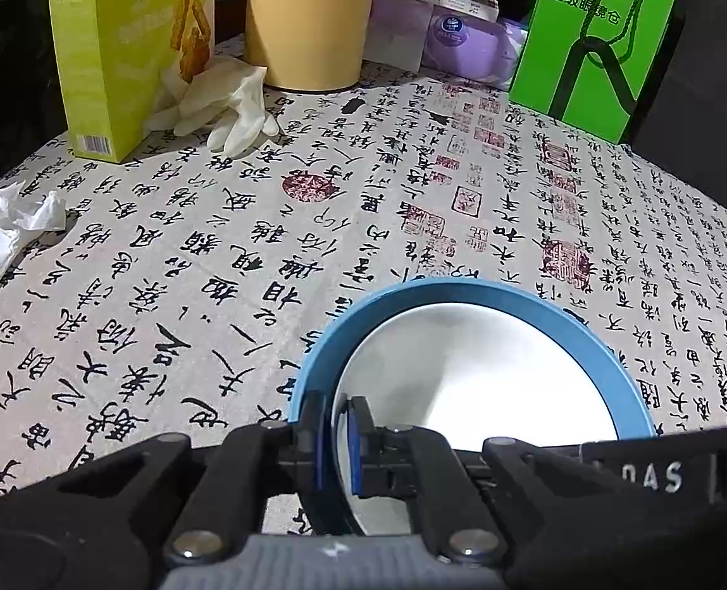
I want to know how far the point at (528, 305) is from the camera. around 200 millimetres
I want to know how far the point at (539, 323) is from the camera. around 201 millimetres
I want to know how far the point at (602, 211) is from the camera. around 444 millimetres
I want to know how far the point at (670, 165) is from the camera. around 571 millimetres
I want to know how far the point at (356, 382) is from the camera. around 169 millimetres
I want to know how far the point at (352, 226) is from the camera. around 345 millimetres
